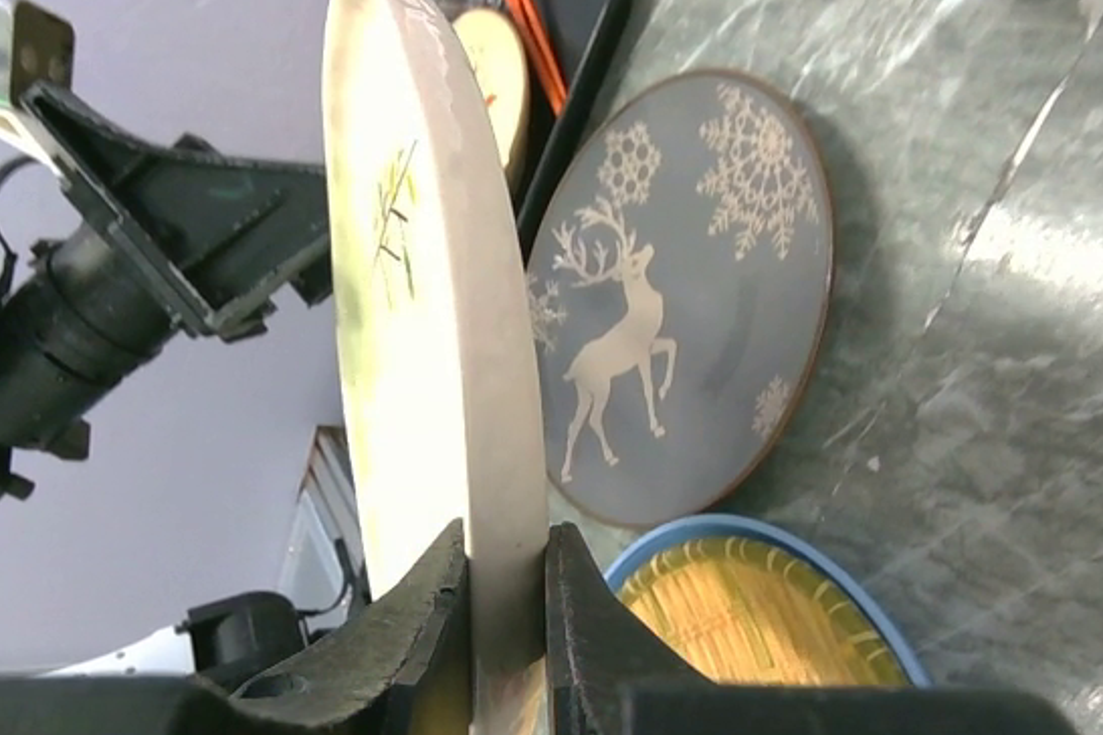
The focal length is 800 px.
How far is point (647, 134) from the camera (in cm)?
39.4
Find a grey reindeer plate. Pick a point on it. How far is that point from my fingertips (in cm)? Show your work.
Where the fingertips would meet: pixel (511, 536), depth ≈ 14.9 cm
Grey reindeer plate: pixel (679, 261), depth ≈ 37.7 cm
Ahead = object depth - fingertip depth = 37.7 - 14.9 = 22.8 cm
Right of the fingertips ≈ 7.2 cm
Down from the fingertips ≈ -10.2 cm
Distance = sqrt(ahead^2 + right^2 + down^2) = sqrt(22.8^2 + 7.2^2 + (-10.2)^2) = 26.0 cm
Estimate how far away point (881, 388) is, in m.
0.293
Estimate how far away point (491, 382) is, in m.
0.117
